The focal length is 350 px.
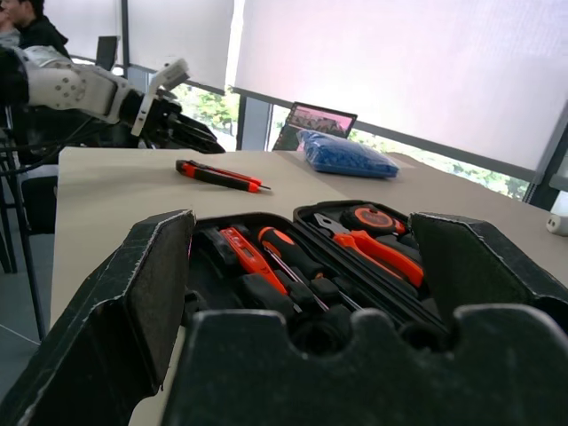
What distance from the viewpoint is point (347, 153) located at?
647mm

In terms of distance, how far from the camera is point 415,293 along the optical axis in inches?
10.58

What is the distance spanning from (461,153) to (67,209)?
0.837m

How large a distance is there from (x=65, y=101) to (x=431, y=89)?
0.839m

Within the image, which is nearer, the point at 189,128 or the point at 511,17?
the point at 189,128

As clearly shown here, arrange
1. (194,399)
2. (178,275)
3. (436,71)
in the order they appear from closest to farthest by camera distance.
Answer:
(194,399), (178,275), (436,71)

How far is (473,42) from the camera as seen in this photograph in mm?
815

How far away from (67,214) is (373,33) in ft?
3.290

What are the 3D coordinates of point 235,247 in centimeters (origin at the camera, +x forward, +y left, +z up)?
(30.6, 3.9, -3.1)

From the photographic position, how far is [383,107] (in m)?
1.033

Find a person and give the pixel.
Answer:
[26,22]

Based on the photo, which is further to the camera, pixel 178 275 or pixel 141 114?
pixel 141 114

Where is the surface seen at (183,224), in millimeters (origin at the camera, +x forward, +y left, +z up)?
(93, 26, -4)

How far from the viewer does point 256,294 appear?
25.2 cm

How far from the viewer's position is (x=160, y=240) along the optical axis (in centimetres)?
7.3

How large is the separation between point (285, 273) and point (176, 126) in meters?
0.293

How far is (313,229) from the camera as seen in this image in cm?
35.0

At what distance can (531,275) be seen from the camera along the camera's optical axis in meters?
0.061
